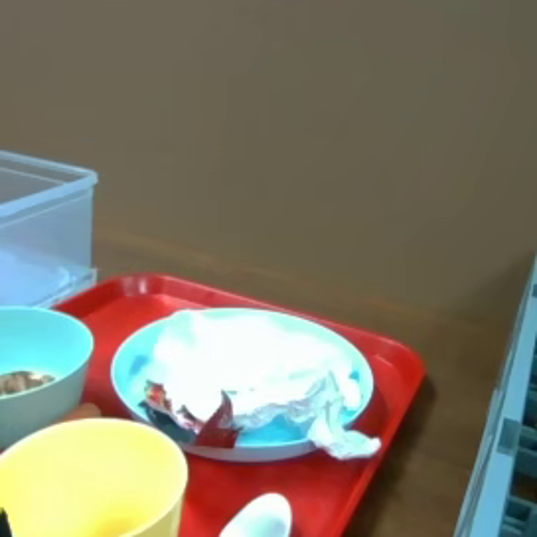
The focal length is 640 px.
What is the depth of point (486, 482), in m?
0.251
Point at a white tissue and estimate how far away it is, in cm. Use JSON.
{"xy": [261, 366], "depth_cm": 43.1}
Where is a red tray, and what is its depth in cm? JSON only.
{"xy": [322, 484], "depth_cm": 38.3}
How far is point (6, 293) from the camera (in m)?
0.522
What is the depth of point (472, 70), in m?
0.549
